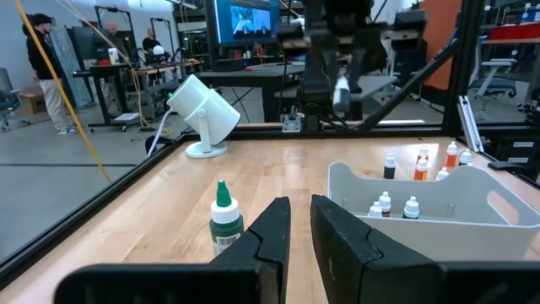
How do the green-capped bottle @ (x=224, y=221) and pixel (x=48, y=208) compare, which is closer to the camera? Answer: The green-capped bottle @ (x=224, y=221).
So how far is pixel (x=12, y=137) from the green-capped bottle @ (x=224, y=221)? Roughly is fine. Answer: 14 feet.
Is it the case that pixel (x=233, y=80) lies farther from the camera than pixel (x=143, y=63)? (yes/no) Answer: No.
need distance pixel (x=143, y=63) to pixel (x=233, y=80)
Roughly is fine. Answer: 9 feet.
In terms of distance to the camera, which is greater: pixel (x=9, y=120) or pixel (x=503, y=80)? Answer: Pixel (x=9, y=120).
